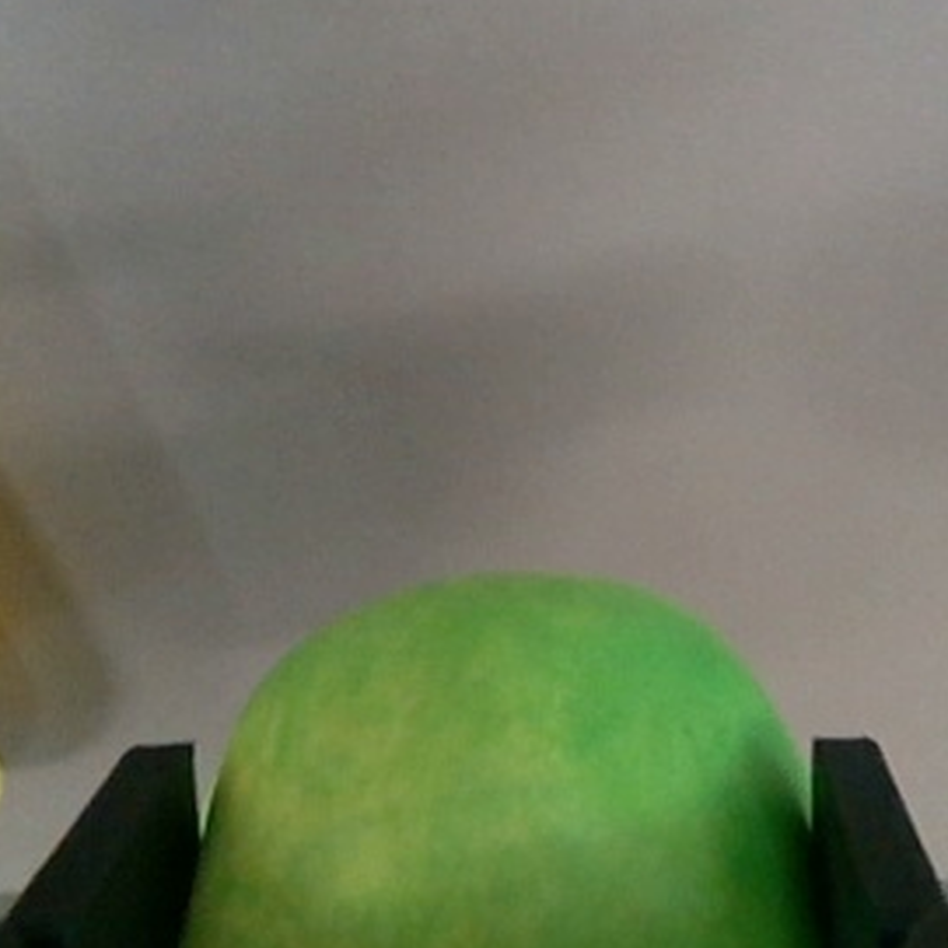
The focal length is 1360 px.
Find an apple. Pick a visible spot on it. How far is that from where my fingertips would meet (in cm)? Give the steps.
Where the fingertips would meet: at (503, 788), depth: about 16.4 cm
Apple: at (501, 883), depth: about 12.4 cm
Forward = object depth - fingertip depth = 12.4 - 16.4 = -4.0 cm
Right of the fingertips: about 0.3 cm
Down from the fingertips: about -0.6 cm
Distance = sqrt(forward^2 + right^2 + down^2) = sqrt((-4.0)^2 + 0.3^2 + (-0.6)^2) = 4.1 cm
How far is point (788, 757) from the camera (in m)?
0.153
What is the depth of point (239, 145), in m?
0.271
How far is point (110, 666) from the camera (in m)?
0.346
